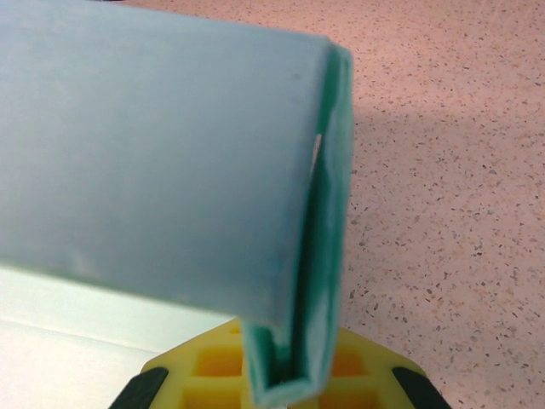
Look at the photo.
Along the camera's viewing axis, point 501,286 is 20.3 centimeters out.
The segment joining point 507,152 and point 215,369 has a length of 27.3 centimeters.
Measured from the camera, point 507,152 is 25.1 centimeters away.
A string stretched from point 381,43 to point 508,211 would measure 20.9 centimeters.
